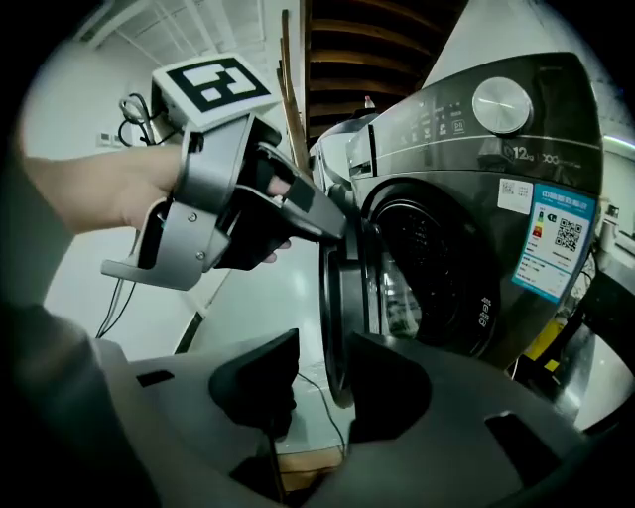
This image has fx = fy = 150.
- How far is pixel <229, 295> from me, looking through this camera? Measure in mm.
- About 1466 mm from the camera.
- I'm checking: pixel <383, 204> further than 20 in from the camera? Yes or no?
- No
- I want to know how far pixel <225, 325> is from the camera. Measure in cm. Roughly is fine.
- Around 108 cm.
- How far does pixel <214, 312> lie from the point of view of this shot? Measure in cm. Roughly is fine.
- Estimated at 124 cm.
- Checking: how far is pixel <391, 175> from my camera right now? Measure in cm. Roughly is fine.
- That's 28 cm.
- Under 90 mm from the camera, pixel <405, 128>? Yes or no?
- No
